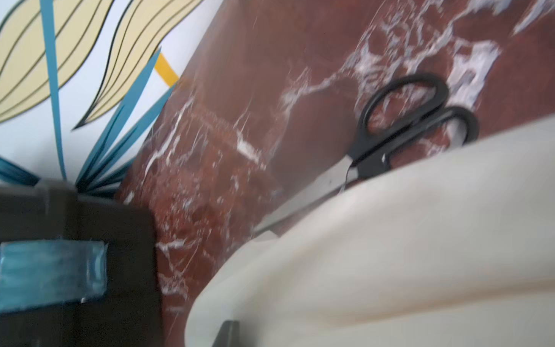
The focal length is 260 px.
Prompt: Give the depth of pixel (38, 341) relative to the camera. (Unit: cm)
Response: 16.8 centimeters.

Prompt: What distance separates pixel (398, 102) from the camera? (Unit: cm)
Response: 19.0 centimeters.

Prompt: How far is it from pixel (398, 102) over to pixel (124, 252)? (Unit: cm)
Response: 27.9 centimeters.

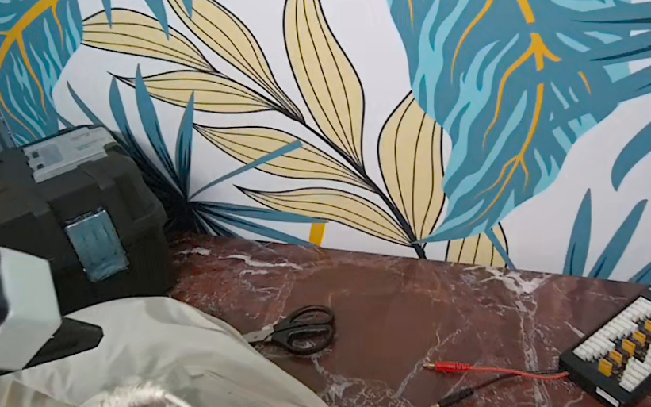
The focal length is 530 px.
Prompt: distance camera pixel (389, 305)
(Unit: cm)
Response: 62.3 centimeters.

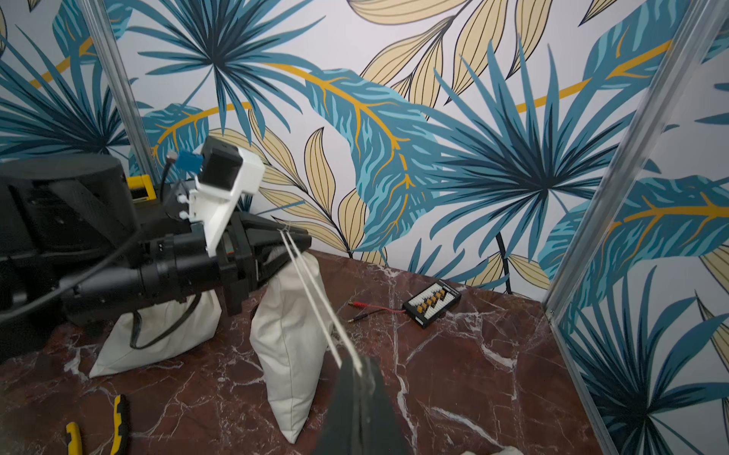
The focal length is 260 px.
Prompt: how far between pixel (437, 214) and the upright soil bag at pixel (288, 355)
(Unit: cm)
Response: 47.5 centimeters.

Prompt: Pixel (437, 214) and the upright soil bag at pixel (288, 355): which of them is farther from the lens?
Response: Pixel (437, 214).

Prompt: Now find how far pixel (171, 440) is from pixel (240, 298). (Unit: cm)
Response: 31.7 centimeters.

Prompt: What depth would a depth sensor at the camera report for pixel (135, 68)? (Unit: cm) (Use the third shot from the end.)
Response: 30.5 centimeters.

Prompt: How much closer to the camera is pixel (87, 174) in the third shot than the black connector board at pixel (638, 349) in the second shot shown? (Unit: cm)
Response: 30.6 centimeters.

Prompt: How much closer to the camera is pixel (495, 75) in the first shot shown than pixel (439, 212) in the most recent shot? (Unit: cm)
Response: 49.0 centimeters.

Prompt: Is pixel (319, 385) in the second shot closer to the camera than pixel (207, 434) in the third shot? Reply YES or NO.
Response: NO.

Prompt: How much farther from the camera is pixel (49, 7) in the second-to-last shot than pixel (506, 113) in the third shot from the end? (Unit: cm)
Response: 57.4 centimeters.

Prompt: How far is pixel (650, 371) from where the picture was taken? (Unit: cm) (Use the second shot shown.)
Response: 46.0 centimeters.

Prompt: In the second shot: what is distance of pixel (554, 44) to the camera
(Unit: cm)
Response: 51.7 centimeters.

